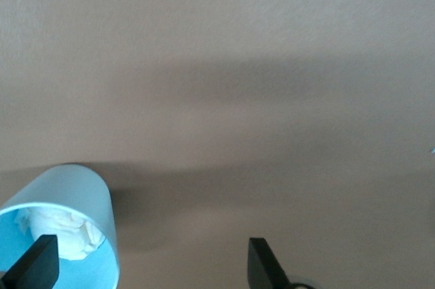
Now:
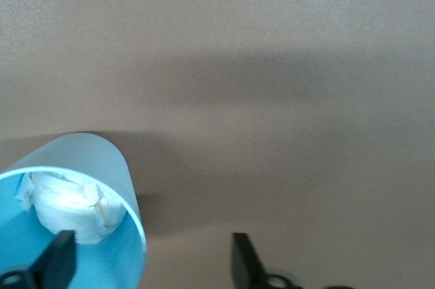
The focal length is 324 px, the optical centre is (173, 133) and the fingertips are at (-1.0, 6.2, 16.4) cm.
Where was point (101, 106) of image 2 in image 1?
[90, 131]
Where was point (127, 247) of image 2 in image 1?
[107, 262]
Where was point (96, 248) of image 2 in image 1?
[82, 263]
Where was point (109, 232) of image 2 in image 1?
[93, 249]
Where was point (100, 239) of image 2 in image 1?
[85, 255]
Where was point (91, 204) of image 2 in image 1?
[77, 226]
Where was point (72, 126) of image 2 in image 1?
[62, 157]
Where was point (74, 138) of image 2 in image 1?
[63, 170]
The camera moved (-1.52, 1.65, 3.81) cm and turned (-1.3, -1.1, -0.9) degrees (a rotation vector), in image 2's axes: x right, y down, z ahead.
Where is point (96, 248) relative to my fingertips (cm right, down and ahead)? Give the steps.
Match in image 1: (82, 263)
Lens distortion: small
Without the rotation = (82, 263) rotated by (1.3, 1.1, 0.9) degrees = (87, 253)
Shift in x = 87 − 96 = -9 px, too small to triangulate
Estimated depth ≈ 17.5 cm
Right of the camera = (x − centre x) × depth ÷ focal length = (96 − 173) × 17.5 ÷ 324 = -4.2 cm
Down from the camera = (y − centre y) × depth ÷ focal length = (248 − 133) × 17.5 ÷ 324 = 6.2 cm
Offset = (right, down, depth) − fingertips = (-4.2, 6.2, 17.5) − (-1.0, 6.2, 16.4) = (-3.2, 0.0, 1.1) cm
Between the fingers? maybe
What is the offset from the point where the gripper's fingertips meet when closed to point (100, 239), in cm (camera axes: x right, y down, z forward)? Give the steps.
Match in image 1: (85, 255)
Lens distortion: small
Without the rotation = (85, 255) rotated by (1.3, 1.1, 0.9) degrees = (91, 245)
Shift in x = 91 − 100 = -9 px, too small to triangulate
Estimated depth ≈ 17.8 cm
Right of the camera = (x − centre x) × depth ÷ focal length = (100 − 173) × 17.8 ÷ 324 = -4.0 cm
Down from the camera = (y − centre y) × depth ÷ focal length = (239 − 133) × 17.8 ÷ 324 = 5.8 cm
Offset = (right, down, depth) − fingertips = (-4.0, 5.8, 17.8) − (-1.0, 6.2, 16.4) = (-3.0, -0.4, 1.4) cm
Between the fingers? maybe
